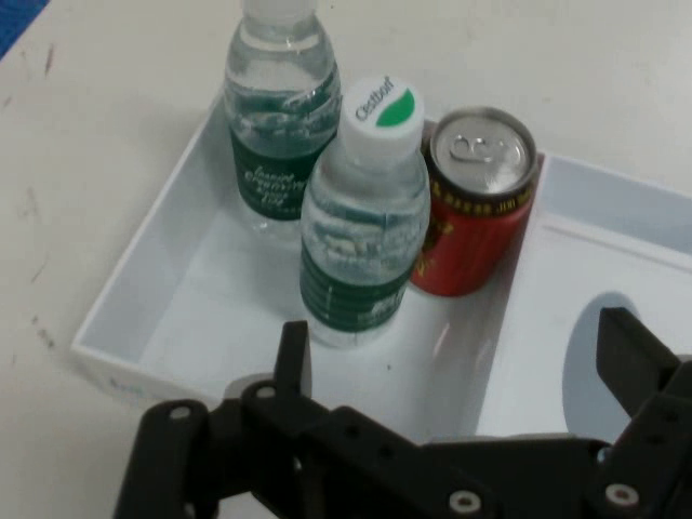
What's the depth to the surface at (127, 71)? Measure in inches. 19
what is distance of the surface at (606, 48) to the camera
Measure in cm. 53
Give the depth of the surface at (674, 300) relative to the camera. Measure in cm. 34
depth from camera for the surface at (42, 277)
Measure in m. 0.41
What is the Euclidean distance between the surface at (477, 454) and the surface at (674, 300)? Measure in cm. 27
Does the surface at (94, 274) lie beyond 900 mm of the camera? no
